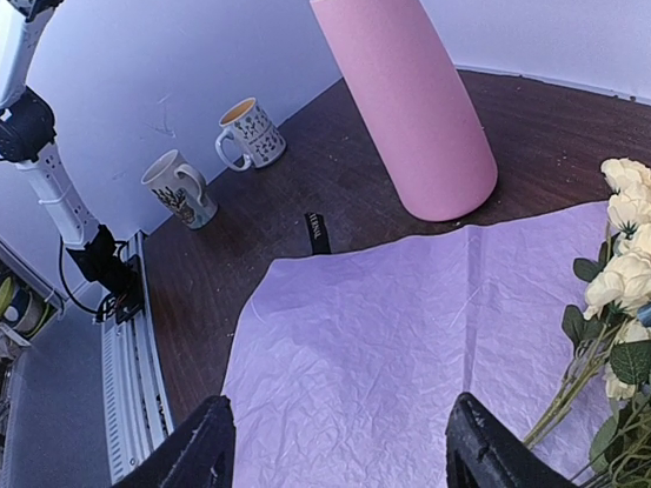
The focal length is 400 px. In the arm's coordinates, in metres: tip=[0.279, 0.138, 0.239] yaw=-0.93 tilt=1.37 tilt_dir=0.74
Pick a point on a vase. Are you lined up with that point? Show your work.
Vase: pixel (398, 69)
Where the gripper would land, going straight down: below the picture
Error right in the picture ≈ 0.048 m
Error up in the picture ≈ 0.292 m
Picture right, in the arm's axes = (cos(yaw), sin(yaw)) = (cos(-0.93), sin(-0.93)) = (0.598, -0.802)
Picture up, in the arm's axes = (-sin(yaw), cos(yaw)) = (0.802, 0.598)
Move = error right * picture right + error up * picture up = 0.048 * (0.598, -0.802) + 0.292 * (0.802, 0.598) = (0.263, 0.136) m
Goal = tip + move = (0.279, 0.138) + (0.263, 0.136) = (0.542, 0.274) m
Length of the move = sqrt(0.263^2 + 0.136^2) = 0.296 m
Lined up (within 0.02 m)? 0.296 >= 0.02, so no
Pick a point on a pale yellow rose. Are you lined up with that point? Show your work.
Pale yellow rose: pixel (623, 173)
Where the gripper would land, going straight down: below the picture
Error right in the picture ≈ 0.217 m
Error up in the picture ≈ 0.222 m
Picture right, in the arm's axes = (cos(yaw), sin(yaw)) = (cos(-0.93), sin(-0.93)) = (0.598, -0.802)
Picture up, in the arm's axes = (-sin(yaw), cos(yaw)) = (0.802, 0.598)
Move = error right * picture right + error up * picture up = 0.217 * (0.598, -0.802) + 0.222 * (0.802, 0.598) = (0.308, -0.041) m
Goal = tip + move = (0.279, 0.138) + (0.308, -0.041) = (0.587, 0.097) m
Length of the move = sqrt(0.308^2 + (-0.041)^2) = 0.311 m
Lined up (within 0.02 m)? 0.311 >= 0.02, so no
